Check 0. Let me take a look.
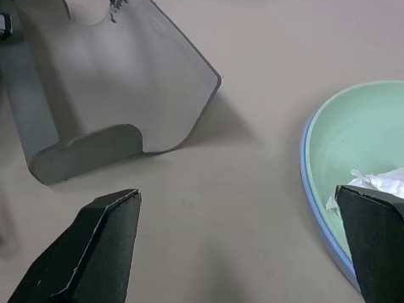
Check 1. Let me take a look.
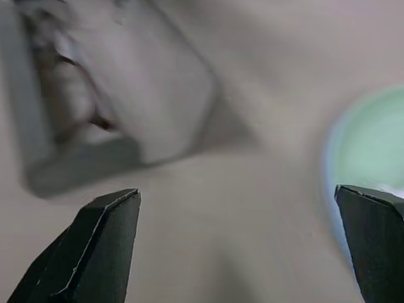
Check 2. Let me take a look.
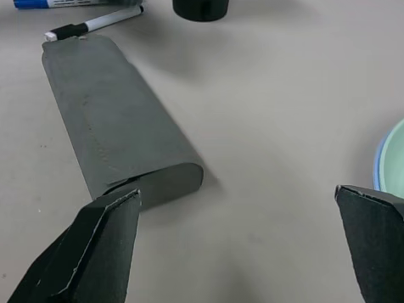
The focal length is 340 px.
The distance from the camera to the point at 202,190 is 194 millimetres.
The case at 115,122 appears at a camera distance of 187 millimetres.
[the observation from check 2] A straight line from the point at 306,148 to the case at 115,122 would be 123 millimetres long.
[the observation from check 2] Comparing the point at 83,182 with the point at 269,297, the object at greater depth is the point at 83,182.
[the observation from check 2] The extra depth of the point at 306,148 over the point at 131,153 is 52 millimetres.
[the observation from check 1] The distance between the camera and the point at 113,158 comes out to 185 millimetres.
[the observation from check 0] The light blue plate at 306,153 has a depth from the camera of 187 millimetres.
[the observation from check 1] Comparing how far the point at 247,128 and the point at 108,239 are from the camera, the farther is the point at 247,128.
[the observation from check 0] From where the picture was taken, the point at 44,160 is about 159 millimetres away.
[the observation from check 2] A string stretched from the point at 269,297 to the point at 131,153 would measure 96 millimetres.
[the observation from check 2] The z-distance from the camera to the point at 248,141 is 223 millimetres.
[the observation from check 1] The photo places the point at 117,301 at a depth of 79 millimetres.
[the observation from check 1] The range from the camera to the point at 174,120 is 209 millimetres.
